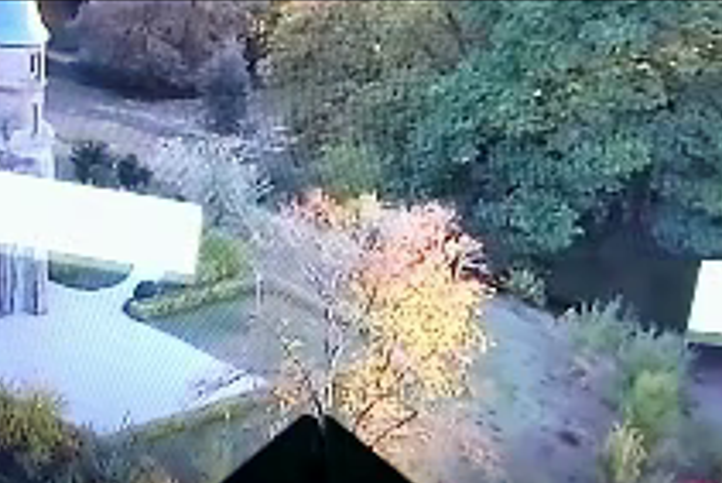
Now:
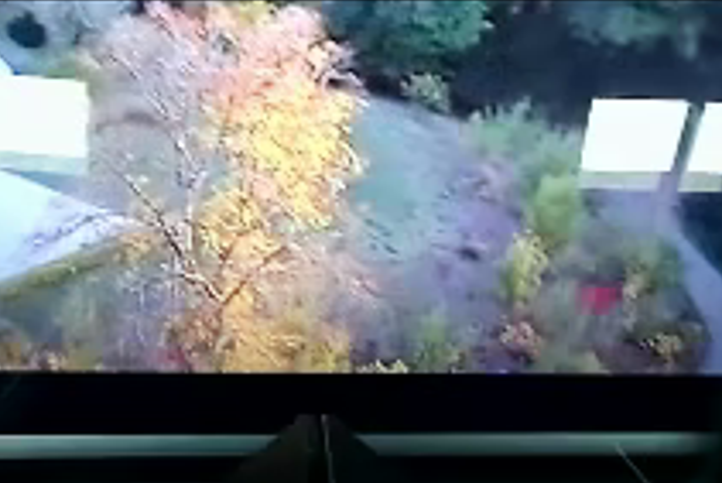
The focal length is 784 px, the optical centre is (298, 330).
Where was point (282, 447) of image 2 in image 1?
on the gripper
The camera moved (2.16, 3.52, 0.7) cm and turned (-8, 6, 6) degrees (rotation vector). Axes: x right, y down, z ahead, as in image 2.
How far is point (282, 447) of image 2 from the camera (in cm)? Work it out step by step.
Same point in image 1: it moves with the camera, so can't triangulate
Depth ~ 14.4 cm
